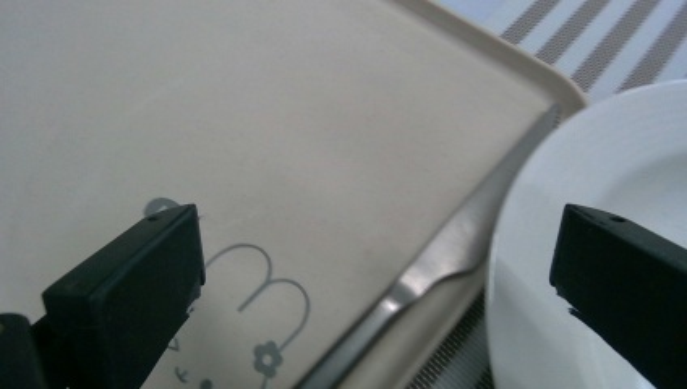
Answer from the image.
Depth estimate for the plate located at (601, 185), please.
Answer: approximately 13 centimetres
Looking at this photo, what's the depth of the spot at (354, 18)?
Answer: approximately 21 centimetres
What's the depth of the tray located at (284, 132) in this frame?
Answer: approximately 17 centimetres
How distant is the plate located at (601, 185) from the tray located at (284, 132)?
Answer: approximately 14 centimetres
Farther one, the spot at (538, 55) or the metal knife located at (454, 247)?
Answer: the spot at (538, 55)
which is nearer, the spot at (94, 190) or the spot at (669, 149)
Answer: the spot at (669, 149)
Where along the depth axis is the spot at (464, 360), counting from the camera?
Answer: approximately 13 centimetres
